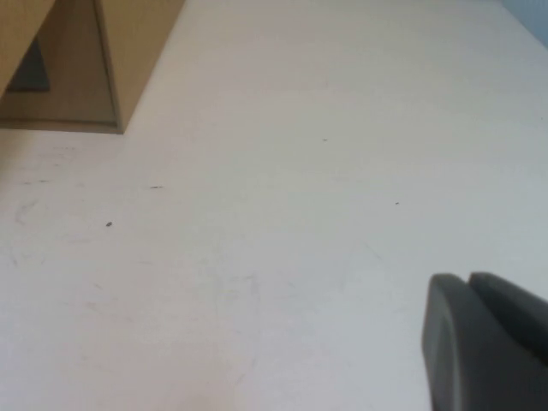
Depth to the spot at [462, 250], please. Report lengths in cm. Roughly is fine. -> ~33 cm
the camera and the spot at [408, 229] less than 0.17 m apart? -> no
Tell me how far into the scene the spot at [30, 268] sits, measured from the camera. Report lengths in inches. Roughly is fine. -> ~12 in
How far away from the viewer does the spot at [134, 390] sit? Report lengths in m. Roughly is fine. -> ~0.25 m
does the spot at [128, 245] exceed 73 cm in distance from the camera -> no
